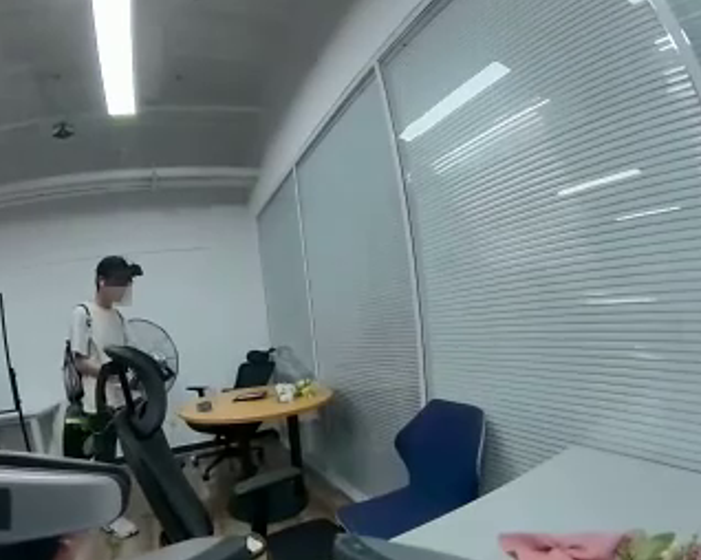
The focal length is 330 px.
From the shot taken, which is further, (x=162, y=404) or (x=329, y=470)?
(x=329, y=470)

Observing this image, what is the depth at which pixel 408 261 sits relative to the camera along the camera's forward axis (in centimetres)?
146.0

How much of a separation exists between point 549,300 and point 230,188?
331.0cm

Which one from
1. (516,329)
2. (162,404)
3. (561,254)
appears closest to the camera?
(162,404)

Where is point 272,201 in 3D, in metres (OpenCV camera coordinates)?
(-0.672, -0.710, 2.978)

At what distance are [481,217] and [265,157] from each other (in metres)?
2.393

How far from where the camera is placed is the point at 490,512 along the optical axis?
522 millimetres

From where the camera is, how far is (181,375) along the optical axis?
111.69 inches

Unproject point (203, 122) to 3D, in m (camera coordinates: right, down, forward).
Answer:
(-1.414, -1.680, 3.229)

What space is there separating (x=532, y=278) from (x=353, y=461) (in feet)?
5.120

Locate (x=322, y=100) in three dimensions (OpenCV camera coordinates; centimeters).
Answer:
(-14.1, -112.0, 206.8)

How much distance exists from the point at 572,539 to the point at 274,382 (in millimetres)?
2883

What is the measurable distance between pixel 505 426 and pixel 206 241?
3109 millimetres

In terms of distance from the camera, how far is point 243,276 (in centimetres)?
332.5

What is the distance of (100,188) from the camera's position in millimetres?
2609

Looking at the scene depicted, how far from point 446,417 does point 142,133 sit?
3.737m

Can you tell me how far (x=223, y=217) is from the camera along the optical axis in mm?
3386

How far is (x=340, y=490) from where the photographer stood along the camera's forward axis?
202.0 centimetres

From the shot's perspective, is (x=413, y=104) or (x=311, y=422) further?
(x=311, y=422)

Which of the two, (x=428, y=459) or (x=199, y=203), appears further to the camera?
(x=199, y=203)

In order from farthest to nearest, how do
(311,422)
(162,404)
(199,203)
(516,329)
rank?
(199,203) → (311,422) → (516,329) → (162,404)

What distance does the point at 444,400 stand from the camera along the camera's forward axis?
123.7 cm

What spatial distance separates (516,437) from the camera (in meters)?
0.977
